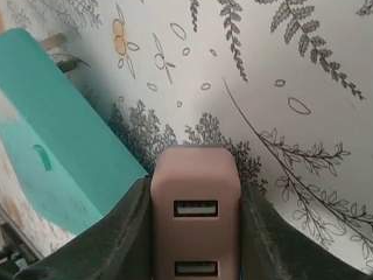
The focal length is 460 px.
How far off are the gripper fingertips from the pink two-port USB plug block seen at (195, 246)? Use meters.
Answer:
Approximately 0.024m
